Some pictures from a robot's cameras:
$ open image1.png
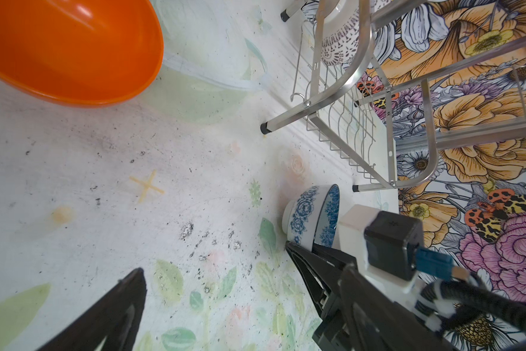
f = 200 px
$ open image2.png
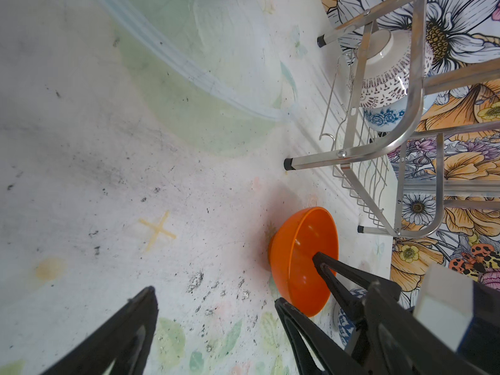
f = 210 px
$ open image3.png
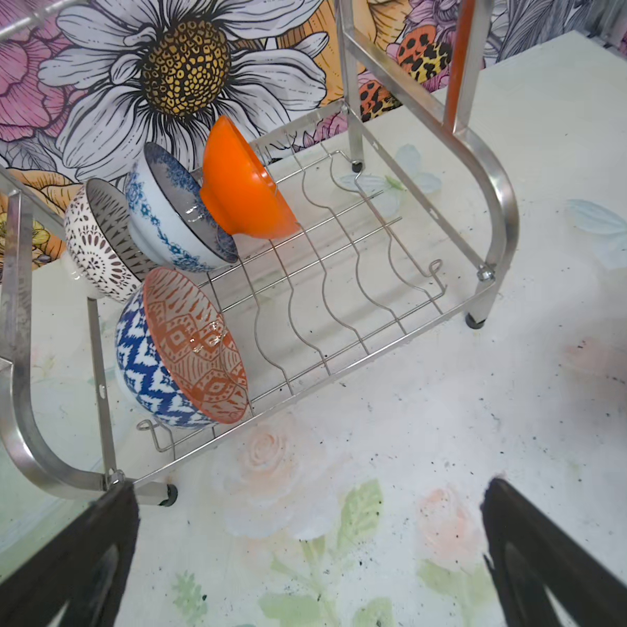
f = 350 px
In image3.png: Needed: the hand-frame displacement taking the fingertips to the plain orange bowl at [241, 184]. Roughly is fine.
5 cm to the left, 4 cm up and 22 cm forward
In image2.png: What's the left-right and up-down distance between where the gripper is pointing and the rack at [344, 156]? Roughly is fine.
9 cm to the right and 0 cm up
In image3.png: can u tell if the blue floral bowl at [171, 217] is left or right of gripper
Left
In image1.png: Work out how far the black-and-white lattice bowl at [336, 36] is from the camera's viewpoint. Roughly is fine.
Approximately 30 cm
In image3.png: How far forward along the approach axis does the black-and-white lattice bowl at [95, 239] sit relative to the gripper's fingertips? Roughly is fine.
Approximately 19 cm
